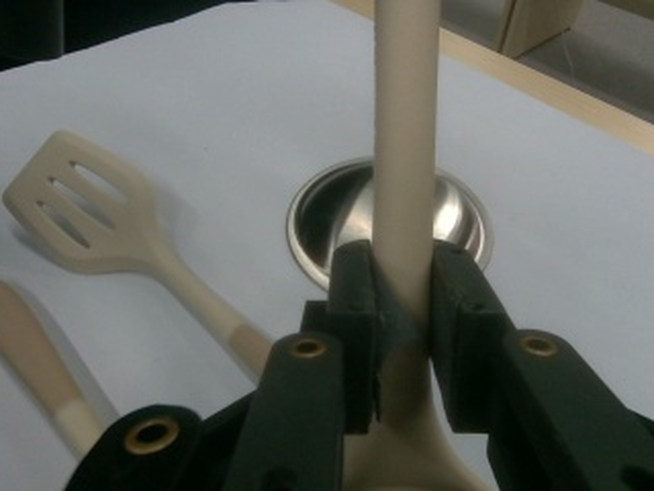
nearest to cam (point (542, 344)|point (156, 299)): point (542, 344)
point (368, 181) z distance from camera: 34.8 cm
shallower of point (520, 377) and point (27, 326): point (520, 377)
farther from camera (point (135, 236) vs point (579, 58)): point (579, 58)
